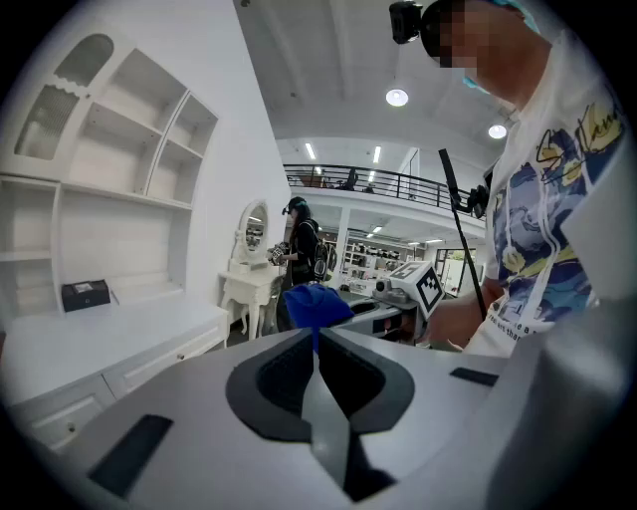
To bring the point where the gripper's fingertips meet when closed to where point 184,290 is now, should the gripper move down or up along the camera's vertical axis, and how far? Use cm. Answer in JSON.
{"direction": "down", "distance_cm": 17.2}

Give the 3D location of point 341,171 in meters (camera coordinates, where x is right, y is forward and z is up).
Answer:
(0.889, 5.095, 3.084)

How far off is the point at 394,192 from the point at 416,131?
6.831 ft

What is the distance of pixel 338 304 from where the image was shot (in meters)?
0.196

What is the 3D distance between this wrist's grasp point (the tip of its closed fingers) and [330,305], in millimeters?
84

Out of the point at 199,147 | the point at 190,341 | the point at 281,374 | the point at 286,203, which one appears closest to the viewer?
the point at 281,374

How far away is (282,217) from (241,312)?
1.644 m

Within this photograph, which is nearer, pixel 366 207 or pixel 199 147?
pixel 199 147

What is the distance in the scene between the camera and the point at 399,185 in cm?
452.7

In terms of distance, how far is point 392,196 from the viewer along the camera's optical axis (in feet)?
15.142

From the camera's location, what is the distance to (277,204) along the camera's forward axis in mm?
2274

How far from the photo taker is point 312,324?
0.185 metres

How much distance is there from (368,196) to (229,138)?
4.498m

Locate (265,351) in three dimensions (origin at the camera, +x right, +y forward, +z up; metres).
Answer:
(-0.028, 0.071, -0.052)

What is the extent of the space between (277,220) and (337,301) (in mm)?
2351

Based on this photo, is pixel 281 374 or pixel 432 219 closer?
pixel 281 374

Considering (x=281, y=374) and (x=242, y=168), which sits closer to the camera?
(x=281, y=374)

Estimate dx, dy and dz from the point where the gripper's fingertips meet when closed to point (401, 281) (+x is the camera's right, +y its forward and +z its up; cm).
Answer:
(12.3, 10.5, 1.3)

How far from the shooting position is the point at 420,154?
3.831 m

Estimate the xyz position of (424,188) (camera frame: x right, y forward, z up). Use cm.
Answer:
(365.8, 427.9, 228.6)

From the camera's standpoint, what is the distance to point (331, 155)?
499.9 cm

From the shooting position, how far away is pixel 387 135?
3.794 metres

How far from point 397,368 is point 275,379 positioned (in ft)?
0.197

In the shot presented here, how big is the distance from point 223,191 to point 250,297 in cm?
99.0

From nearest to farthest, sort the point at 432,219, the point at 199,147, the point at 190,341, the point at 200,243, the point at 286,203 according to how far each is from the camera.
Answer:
the point at 190,341 → the point at 199,147 → the point at 200,243 → the point at 286,203 → the point at 432,219

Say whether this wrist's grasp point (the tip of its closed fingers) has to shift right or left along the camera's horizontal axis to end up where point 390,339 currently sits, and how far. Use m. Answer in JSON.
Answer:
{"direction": "right", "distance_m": 0.104}

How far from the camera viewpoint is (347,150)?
4.697 meters
